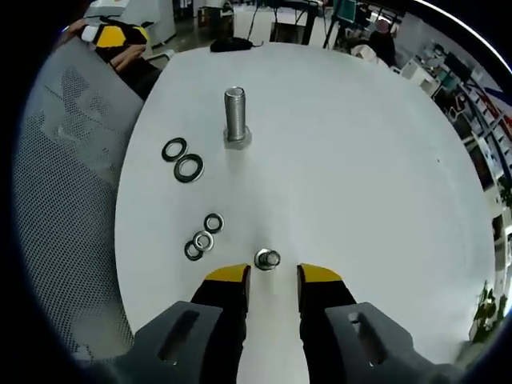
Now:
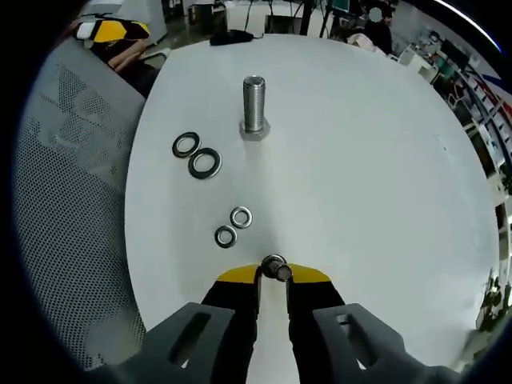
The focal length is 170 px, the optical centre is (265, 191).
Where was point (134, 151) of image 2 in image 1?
[129, 152]
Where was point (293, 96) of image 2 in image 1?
[282, 106]
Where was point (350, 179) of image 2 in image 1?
[330, 191]
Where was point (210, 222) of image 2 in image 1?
[188, 223]
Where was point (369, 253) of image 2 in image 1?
[343, 266]
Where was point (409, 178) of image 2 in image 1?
[396, 191]
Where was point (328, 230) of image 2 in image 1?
[300, 240]
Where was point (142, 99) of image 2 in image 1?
[141, 101]
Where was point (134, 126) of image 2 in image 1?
[131, 127]
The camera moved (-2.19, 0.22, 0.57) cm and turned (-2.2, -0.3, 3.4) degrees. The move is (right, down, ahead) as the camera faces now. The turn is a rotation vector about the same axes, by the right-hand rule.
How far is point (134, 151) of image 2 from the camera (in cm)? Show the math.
In image 1: (129, 152)
Lens distortion: too large to triangulate
Depth ≈ 16.9 cm
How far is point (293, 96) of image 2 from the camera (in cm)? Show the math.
In image 1: (282, 106)
Lens distortion: too large to triangulate
Depth ≈ 21.4 cm
